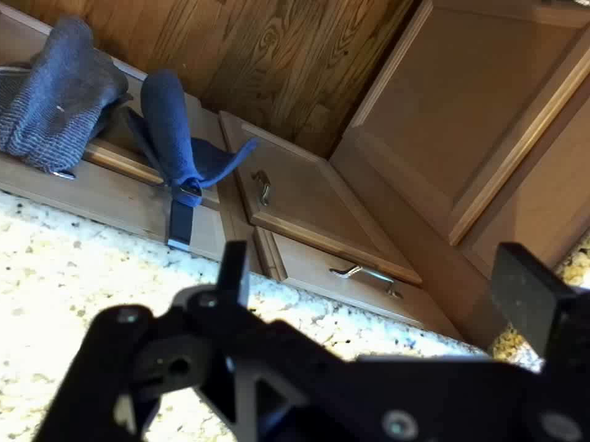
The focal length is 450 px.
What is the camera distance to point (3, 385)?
0.41 metres

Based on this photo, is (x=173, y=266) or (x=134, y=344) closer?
(x=134, y=344)

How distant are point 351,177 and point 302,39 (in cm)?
36.1

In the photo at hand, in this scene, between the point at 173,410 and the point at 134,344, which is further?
the point at 173,410

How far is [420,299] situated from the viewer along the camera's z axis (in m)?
0.69

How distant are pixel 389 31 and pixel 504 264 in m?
1.12

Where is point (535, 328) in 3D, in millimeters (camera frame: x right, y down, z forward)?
(71, 32, 135)

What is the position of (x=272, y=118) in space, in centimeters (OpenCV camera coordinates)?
(-5.9, -27.0, 118.2)

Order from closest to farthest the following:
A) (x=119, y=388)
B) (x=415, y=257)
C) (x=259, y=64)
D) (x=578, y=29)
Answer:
(x=119, y=388) < (x=578, y=29) < (x=415, y=257) < (x=259, y=64)

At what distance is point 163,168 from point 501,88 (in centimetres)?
56.8

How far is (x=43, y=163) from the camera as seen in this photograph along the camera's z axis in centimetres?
43.1

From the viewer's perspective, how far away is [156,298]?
1.344 feet

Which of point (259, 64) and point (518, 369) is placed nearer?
point (518, 369)

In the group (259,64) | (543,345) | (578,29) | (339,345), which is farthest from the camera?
(259,64)

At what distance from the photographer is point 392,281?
0.66m

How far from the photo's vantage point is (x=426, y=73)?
95.7 cm

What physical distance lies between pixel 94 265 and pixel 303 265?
25.8cm

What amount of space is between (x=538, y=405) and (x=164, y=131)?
52.4 cm

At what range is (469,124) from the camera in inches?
31.04

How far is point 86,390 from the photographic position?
0.275ft

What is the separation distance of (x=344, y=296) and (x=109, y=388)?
18.76 inches

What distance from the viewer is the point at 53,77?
0.50 m

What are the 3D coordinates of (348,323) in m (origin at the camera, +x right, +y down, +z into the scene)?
(0.056, 0.107, 0.474)
